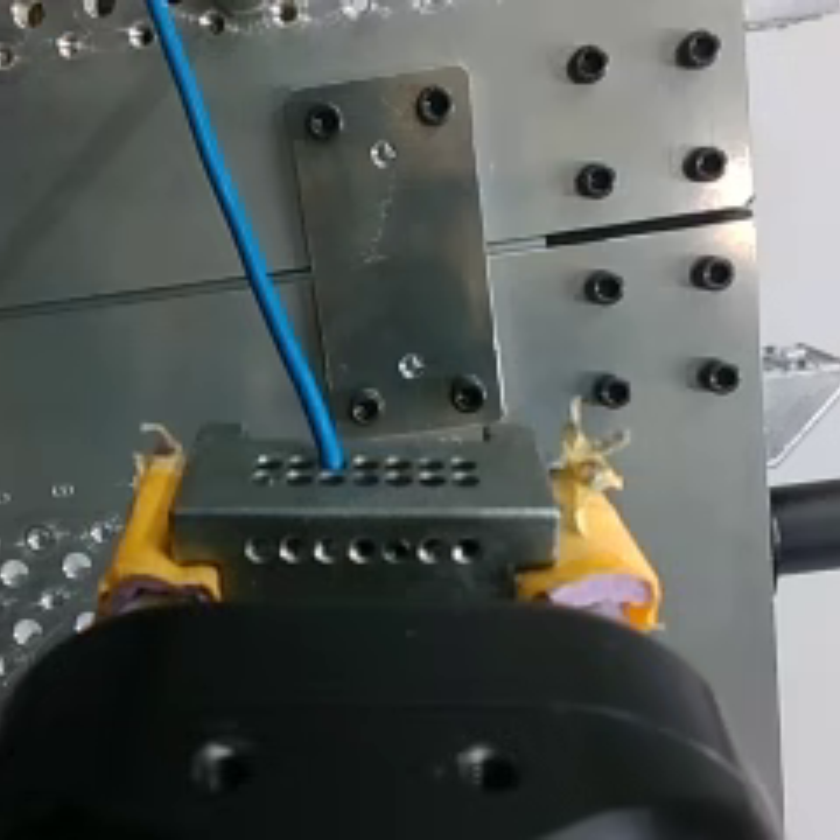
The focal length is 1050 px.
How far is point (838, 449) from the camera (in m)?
0.357
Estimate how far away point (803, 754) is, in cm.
37.6
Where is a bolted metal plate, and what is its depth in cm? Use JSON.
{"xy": [397, 246], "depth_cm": 30.0}
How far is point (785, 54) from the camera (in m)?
0.325
